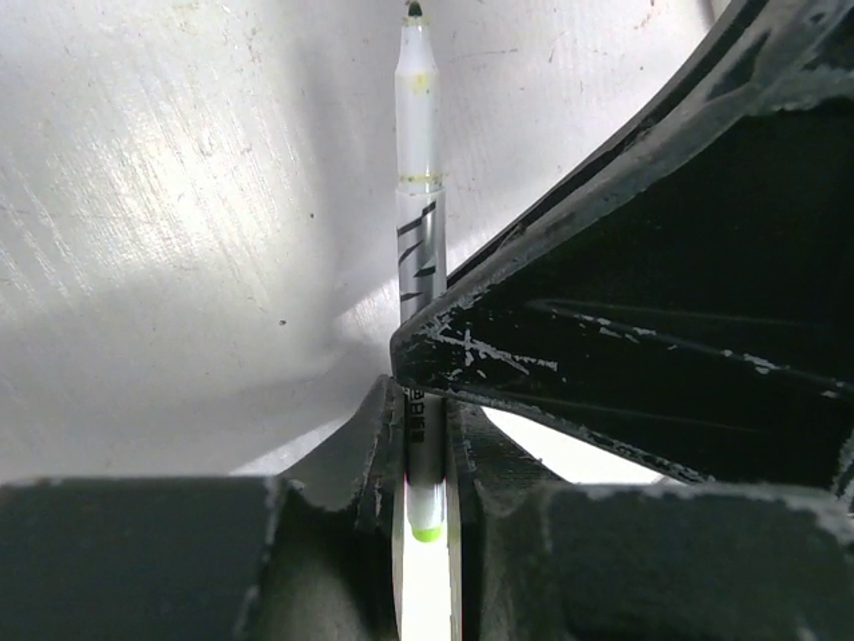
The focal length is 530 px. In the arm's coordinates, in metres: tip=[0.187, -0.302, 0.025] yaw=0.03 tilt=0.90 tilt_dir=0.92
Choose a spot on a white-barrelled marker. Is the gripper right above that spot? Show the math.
White-barrelled marker: pixel (422, 273)
Going straight down, the gripper lands at: (408, 380)
Error right in the picture: about -0.024 m, ignoring height (the point only appears right of the landing spot because of the viewpoint)
Error up in the picture: about 0.038 m
Picture right, in the arm's axes = (cos(yaw), sin(yaw)) = (cos(0.03), sin(0.03)) = (1.000, 0.030)
Picture up, in the arm's axes = (-sin(yaw), cos(yaw)) = (-0.030, 1.000)
Move = error right * picture right + error up * picture up = -0.024 * (1.000, 0.030) + 0.038 * (-0.030, 1.000) = (-0.025, 0.037) m
Target = tip + move = (0.187, -0.302) + (-0.025, 0.037) = (0.162, -0.265) m
Distance to move = sqrt((-0.025)^2 + 0.037^2) = 0.045 m
Lined up (within 0.02 m)? 0.045 >= 0.02, so no
